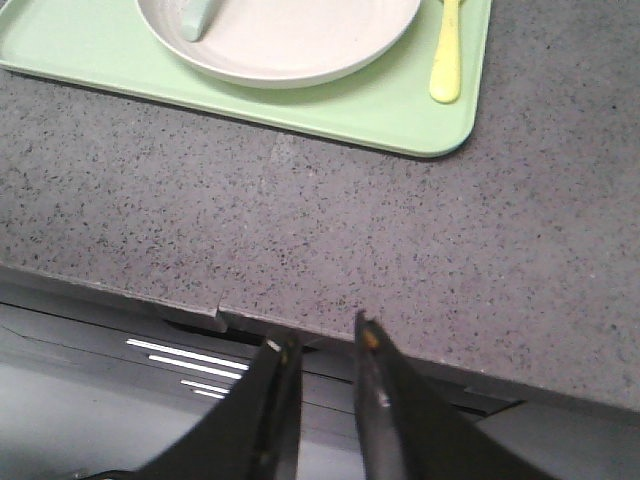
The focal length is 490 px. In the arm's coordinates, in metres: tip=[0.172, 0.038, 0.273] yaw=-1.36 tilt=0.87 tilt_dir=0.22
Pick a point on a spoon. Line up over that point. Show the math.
Spoon: at (445, 72)
Going straight down, the gripper lands at: (333, 442)
Gap right in the picture ≈ 0.092 m
Gap up in the picture ≈ 0.253 m
Picture right, in the arm's axes = (cos(yaw), sin(yaw)) = (cos(-1.36), sin(-1.36)) = (0.209, -0.978)
Picture up, in the arm's axes = (-sin(yaw), cos(yaw)) = (0.978, 0.209)
Move = gap right × picture right + gap up × picture up = 0.092 × (0.209, -0.978) + 0.253 × (0.978, 0.209) = (0.267, -0.037) m
Goal = tip + move = (0.172, 0.038) + (0.267, -0.037) = (0.439, 0.001) m
Length of the move = √(0.267² + (-0.037)²) = 0.270 m
Lined up to begin with (within 0.02 m)? 0.270 ≥ 0.02, so no
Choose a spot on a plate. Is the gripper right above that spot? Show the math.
Plate: at (263, 44)
Going straight down, the gripper lands at: (333, 442)
Gap right in the picture ≈ -0.046 m
Gap up in the picture ≈ 0.286 m
Picture right, in the arm's axes = (cos(yaw), sin(yaw)) = (cos(-1.36), sin(-1.36)) = (0.209, -0.978)
Picture up, in the arm's axes = (-sin(yaw), cos(yaw)) = (0.978, 0.209)
Move = gap right × picture right + gap up × picture up = -0.046 × (0.209, -0.978) + 0.286 × (0.978, 0.209) = (0.270, 0.105) m
Goal = tip + move = (0.172, 0.038) + (0.270, 0.105) = (0.442, 0.143) m
Length of the move = √(0.270² + 0.105²) = 0.290 m
Lined up (within 0.02 m)? 0.290 ≥ 0.02, so no
